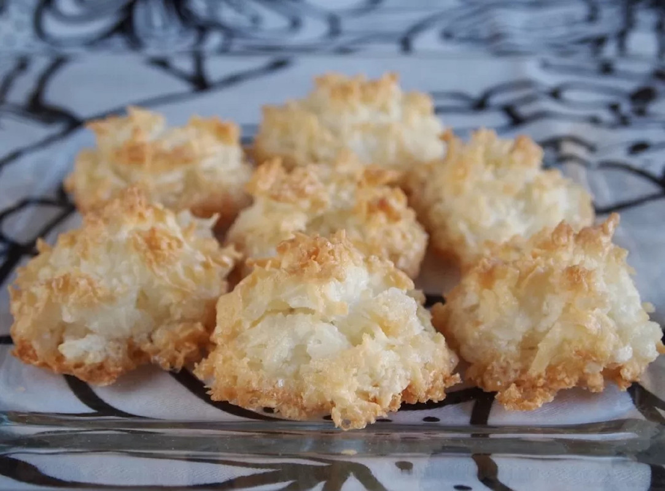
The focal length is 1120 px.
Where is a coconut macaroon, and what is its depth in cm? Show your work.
Pixel: (325, 337)
Edges: (215, 329), (455, 355)
Apparent size = √((455 − 215)² + (355 − 329)²) = 241 px
Physical size ≈ 4.5 cm
Depth = focal length × physical size / apparent size = 1120 × 4.5 / 241 = 20.9 cm
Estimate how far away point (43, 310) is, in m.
0.22
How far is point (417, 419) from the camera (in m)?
0.21
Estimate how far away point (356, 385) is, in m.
0.20
